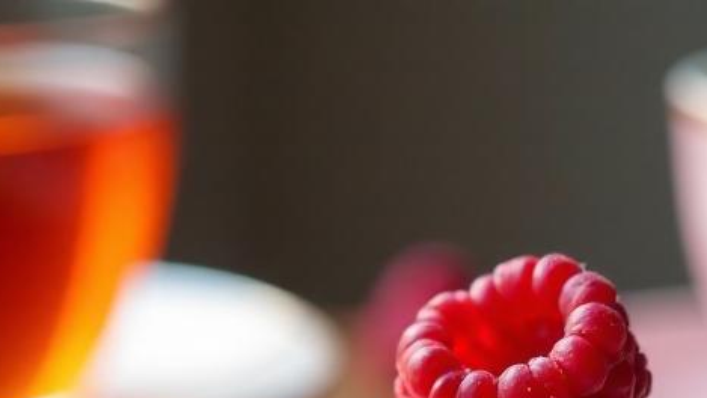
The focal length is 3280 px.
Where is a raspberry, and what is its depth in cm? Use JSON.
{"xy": [525, 364], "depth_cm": 36.5}
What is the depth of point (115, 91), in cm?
52.2
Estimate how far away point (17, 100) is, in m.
0.52
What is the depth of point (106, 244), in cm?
51.9
